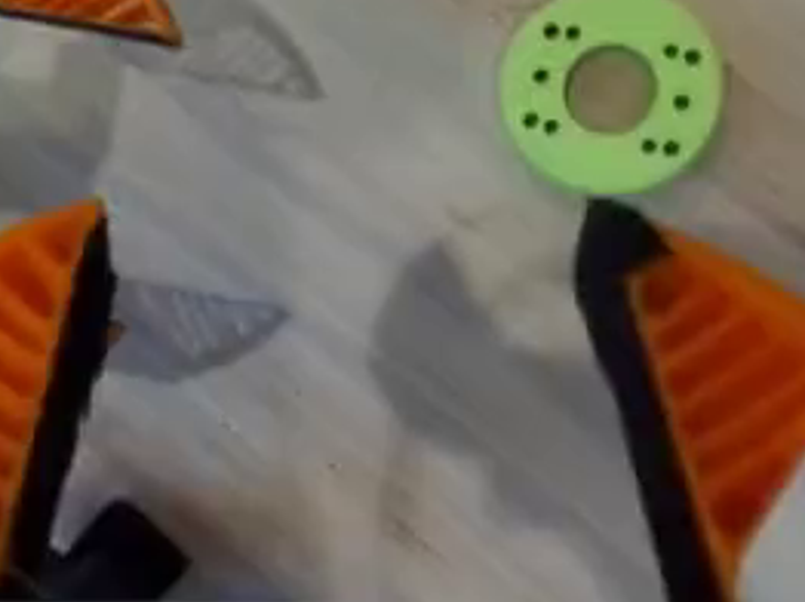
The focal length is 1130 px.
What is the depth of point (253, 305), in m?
0.51
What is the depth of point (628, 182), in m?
0.46
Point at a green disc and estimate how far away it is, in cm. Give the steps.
Pixel: (609, 90)
Endpoints: (499, 89), (723, 89)
Apparent size = 723 - 499 = 224 px
Physical size ≈ 8.9 cm
Depth = focal length * physical size / apparent size = 1130 * 8.9 / 224 = 44.9 cm
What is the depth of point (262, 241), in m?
0.51
